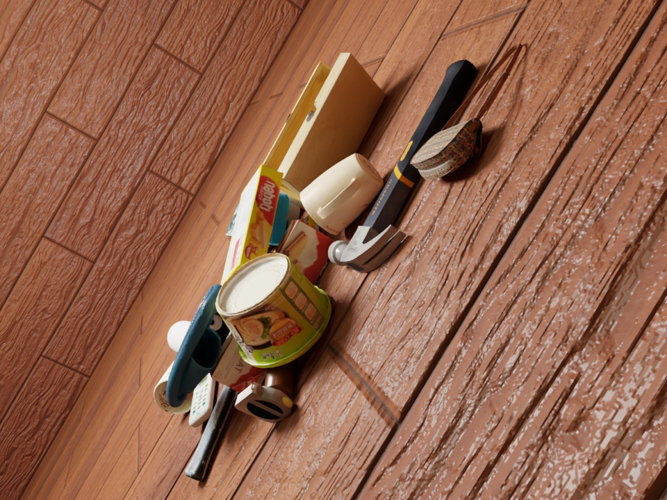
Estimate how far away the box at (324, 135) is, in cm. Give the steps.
Edges: (356, 58), (283, 191)
Actual size parallel to the image plane ~ 26.8 cm
Size in pixels = sqrt((356 - 283)**2 + (191 - 58)**2) = 152 px
Focal length ~ 640 px
Distance = focal length * actual size / size in pixels = 640 * 26.8 / 152 = 112.8 cm
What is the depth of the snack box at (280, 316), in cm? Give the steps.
Edges: (332, 239), (213, 378)
Actual size parallel to the image plane ~ 27.8 cm
Size in pixels = sqrt((332 - 213)**2 + (378 - 239)**2) = 183 px
Distance = focal length * actual size / size in pixels = 640 * 27.8 / 183 = 97.2 cm
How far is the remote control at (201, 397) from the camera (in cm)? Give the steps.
Edges: (207, 374), (198, 426)
Actual size parallel to the image plane ~ 9.5 cm
Size in pixels = sqrt((207 - 198)**2 + (426 - 374)**2) = 53 px
Distance = focal length * actual size / size in pixels = 640 * 9.5 / 53 = 114.7 cm
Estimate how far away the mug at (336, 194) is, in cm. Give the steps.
Edges: (313, 220), (373, 166)
Actual size parallel to the image plane ~ 11.7 cm
Size in pixels = sqrt((373 - 313)**2 + (220 - 166)**2) = 81 px
Distance = focal length * actual size / size in pixels = 640 * 11.7 / 81 = 92.4 cm
